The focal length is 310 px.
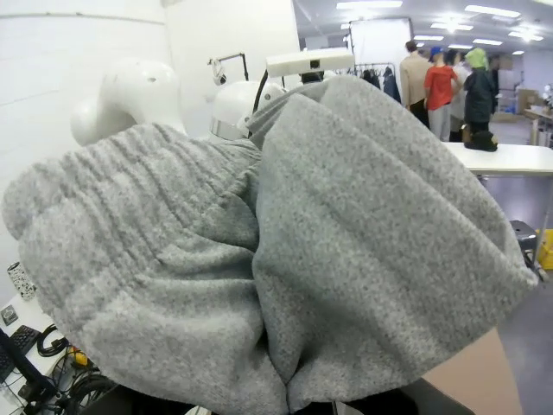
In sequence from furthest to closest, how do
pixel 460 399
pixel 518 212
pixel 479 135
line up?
1. pixel 518 212
2. pixel 479 135
3. pixel 460 399

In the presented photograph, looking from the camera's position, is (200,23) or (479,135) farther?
(200,23)

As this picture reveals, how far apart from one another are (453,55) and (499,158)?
2810mm

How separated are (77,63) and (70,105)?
0.473 metres

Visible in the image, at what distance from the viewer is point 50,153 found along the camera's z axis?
91.81 inches

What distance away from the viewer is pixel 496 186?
3335 millimetres

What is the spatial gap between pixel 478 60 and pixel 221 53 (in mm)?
3451

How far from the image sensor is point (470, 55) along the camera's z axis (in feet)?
9.842

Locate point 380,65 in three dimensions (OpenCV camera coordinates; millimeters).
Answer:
(1428, -2049, 3800)

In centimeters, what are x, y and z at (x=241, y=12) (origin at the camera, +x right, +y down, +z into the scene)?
(-49.2, -279.8, 368.8)

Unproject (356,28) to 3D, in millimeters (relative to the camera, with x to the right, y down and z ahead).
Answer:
(1177, -2753, 3948)

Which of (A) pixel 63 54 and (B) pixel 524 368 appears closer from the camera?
(B) pixel 524 368

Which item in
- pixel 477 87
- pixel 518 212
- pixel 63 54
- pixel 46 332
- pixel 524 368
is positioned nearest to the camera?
pixel 46 332

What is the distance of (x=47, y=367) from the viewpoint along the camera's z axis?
68.9 cm

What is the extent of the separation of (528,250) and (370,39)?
3657 mm

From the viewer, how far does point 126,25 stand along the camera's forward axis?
3.133 meters

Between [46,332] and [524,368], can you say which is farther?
[524,368]

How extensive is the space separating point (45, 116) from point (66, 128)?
0.284 meters

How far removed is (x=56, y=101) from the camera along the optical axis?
232.7 centimetres

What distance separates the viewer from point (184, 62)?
13.549ft

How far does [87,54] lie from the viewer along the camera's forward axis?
2.614 m

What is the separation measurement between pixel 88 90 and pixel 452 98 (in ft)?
14.379

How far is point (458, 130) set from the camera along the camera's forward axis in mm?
3755
